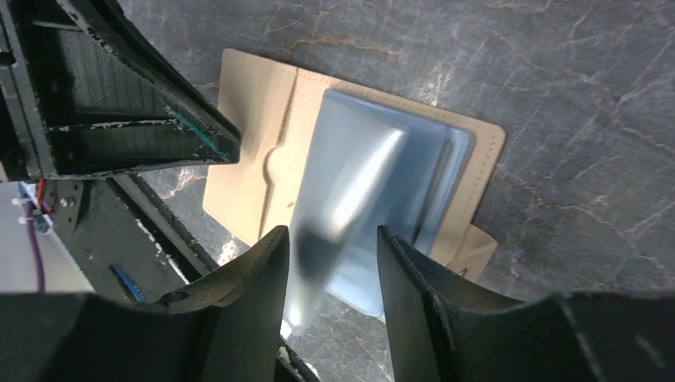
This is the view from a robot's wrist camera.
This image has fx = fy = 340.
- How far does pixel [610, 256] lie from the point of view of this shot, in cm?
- 12.1 cm.
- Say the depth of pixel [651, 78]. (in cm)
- 10.9 cm.
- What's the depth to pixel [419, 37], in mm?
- 144 mm.
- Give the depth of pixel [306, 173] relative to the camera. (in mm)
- 175 mm.
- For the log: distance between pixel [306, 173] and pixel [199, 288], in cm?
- 10.2 cm.
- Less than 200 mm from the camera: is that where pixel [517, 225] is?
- Yes.
